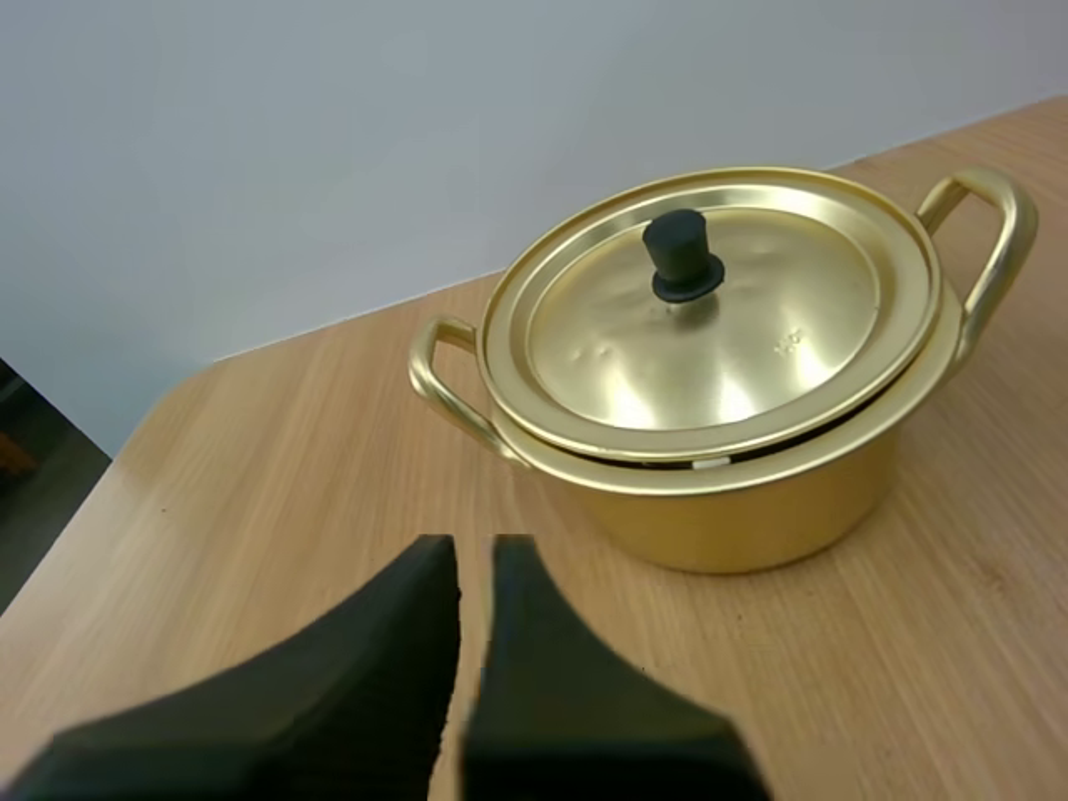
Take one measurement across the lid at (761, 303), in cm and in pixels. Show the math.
True size ≈ 16.0 cm
Edges: (484, 359), (937, 269)
Size in pixels = √((937 - 484)² + (359 - 269)²) = 462 px
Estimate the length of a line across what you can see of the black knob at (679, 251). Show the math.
True size ≈ 3.2 cm
Edges: (666, 212), (695, 298)
Size in pixels = √((695 - 666)² + (298 - 212)²) = 91 px
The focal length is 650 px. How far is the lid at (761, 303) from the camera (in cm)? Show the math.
Distance from the camera = focal length × true size / size in pixels = 650 × 16.0 / 462 = 22.5 cm
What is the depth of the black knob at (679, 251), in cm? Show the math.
Distance from the camera = focal length × true size / size in pixels = 650 × 3.2 / 91 = 22.9 cm
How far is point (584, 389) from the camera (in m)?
0.23
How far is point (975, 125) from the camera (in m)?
0.43
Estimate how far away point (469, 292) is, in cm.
47.5
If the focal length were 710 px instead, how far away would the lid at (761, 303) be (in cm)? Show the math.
Distance from the camera = focal length × true size / size in pixels = 710 × 16.0 / 462 = 24.6 cm
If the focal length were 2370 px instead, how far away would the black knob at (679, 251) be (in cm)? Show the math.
Distance from the camera = focal length × true size / size in pixels = 2370 × 3.2 / 91 = 83.3 cm
